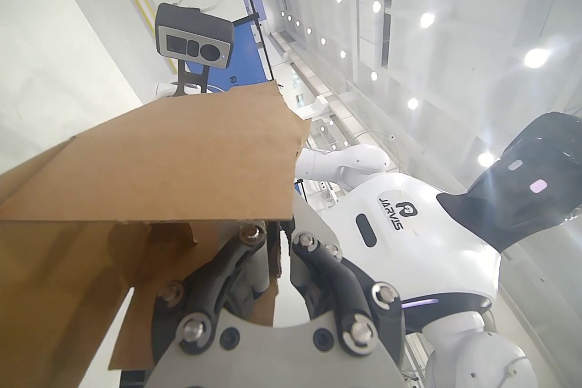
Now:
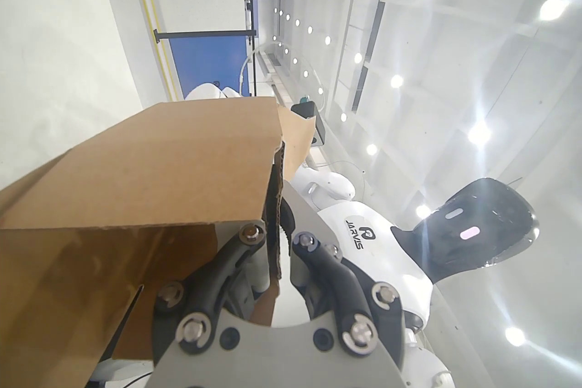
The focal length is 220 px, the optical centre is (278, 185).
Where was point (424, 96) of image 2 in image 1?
[463, 28]
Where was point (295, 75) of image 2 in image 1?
[312, 46]
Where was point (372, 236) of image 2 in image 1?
[413, 212]
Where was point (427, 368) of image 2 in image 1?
[498, 356]
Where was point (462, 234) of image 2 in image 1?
[532, 187]
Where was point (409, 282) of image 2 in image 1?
[467, 258]
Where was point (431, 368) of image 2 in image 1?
[502, 356]
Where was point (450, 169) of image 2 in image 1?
[511, 106]
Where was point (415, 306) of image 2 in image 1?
[477, 285]
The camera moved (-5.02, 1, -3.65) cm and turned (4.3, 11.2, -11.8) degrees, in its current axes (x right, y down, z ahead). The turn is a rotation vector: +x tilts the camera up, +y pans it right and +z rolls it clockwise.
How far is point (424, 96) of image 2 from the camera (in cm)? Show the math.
In image 1: (463, 28)
Lens distortion: too large to triangulate
Depth ≈ 423.9 cm
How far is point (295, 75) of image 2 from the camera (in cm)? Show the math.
In image 1: (312, 46)
Lens distortion: small
Without the rotation = (312, 46) rotated by (-4.3, -11.2, 11.8) degrees = (293, 76)
Disparity in x = 293 - 295 = -2 px, too small to triangulate
Depth ≈ 753.8 cm
